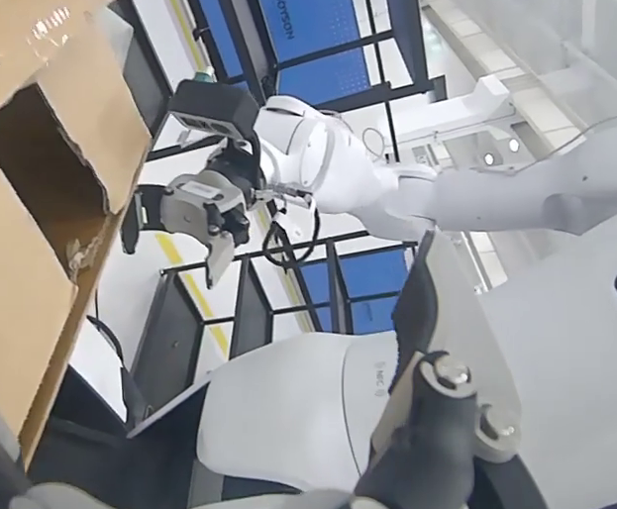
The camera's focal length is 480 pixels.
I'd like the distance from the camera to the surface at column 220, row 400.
0.602 m
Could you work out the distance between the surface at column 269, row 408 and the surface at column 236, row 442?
0.056 m
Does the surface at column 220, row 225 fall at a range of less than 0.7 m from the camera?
yes
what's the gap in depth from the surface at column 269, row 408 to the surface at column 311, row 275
3.156 m
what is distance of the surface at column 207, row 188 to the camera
0.427 m
